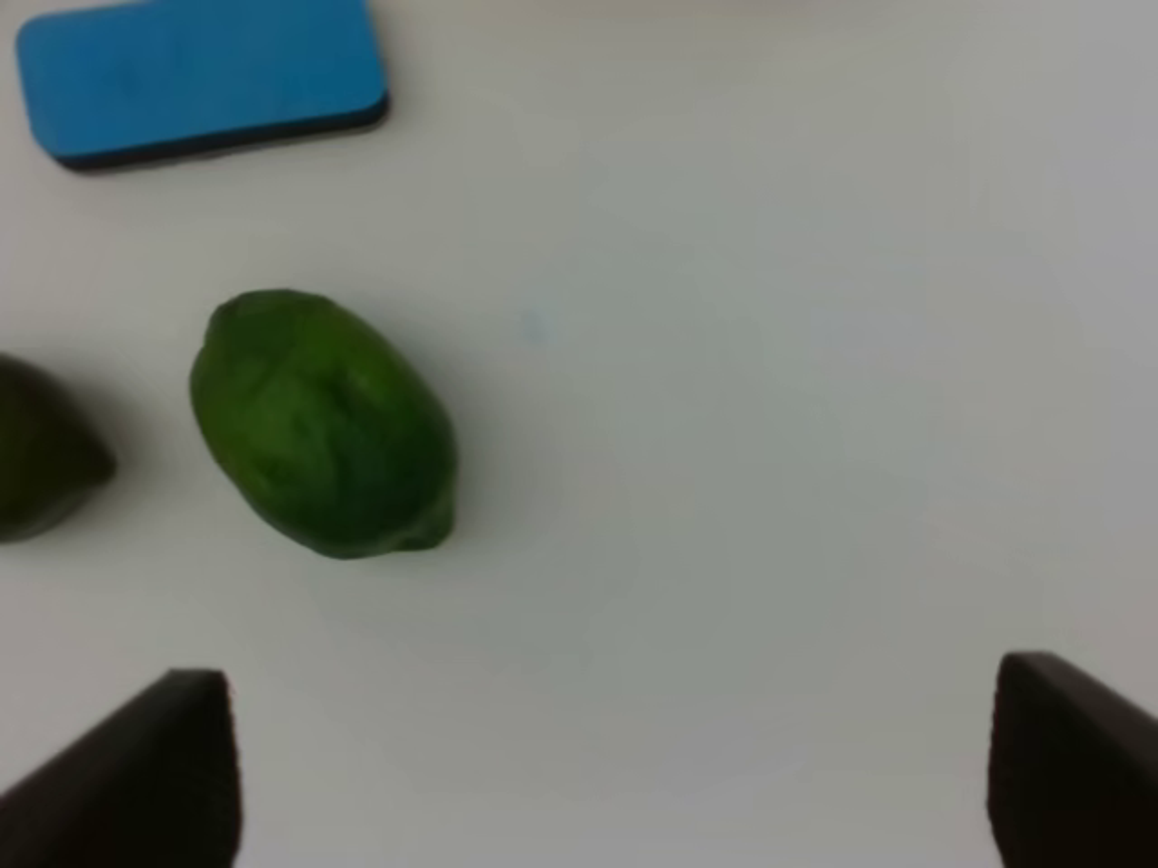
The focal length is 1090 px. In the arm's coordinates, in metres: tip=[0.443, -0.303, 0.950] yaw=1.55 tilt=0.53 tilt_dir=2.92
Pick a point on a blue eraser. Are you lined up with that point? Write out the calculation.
Blue eraser: at (147, 80)
Spot straight below the gripper: (511, 629)
Offset right in the picture ≈ -0.113 m
Offset up in the picture ≈ 0.170 m
Picture right, in the arm's axes = (cos(yaw), sin(yaw)) = (cos(1.55), sin(1.55)) = (0.021, 1.000)
Picture up, in the arm's axes = (-sin(yaw), cos(yaw)) = (-1.000, 0.021)
Move = offset right × picture right + offset up × picture up = -0.113 × (0.021, 1.000) + 0.170 × (-1.000, 0.021) = (-0.172, -0.109) m
Target = tip + move = (0.443, -0.303) + (-0.172, -0.109) = (0.271, -0.412) m
Distance to move = √((-0.172)² + (-0.109)²) = 0.204 m
Lined up (within 0.02 m)? 0.204 ≥ 0.02, so no
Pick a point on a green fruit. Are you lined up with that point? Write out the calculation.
Green fruit: at (328, 433)
Spot straight below the gripper: (511, 629)
Offset right in the picture ≈ -0.051 m
Offset up in the picture ≈ 0.054 m
Picture right, in the arm's axes = (cos(yaw), sin(yaw)) = (cos(1.55), sin(1.55)) = (0.021, 1.000)
Picture up, in the arm's axes = (-sin(yaw), cos(yaw)) = (-1.000, 0.021)
Move = offset right × picture right + offset up × picture up = -0.051 × (0.021, 1.000) + 0.054 × (-1.000, 0.021) = (-0.055, -0.050) m
Target = tip + move = (0.443, -0.303) + (-0.055, -0.050) = (0.388, -0.353) m
Distance to move = √((-0.055)² + (-0.050)²) = 0.074 m
Lined up (within 0.02 m)? 0.074 ≥ 0.02, so no
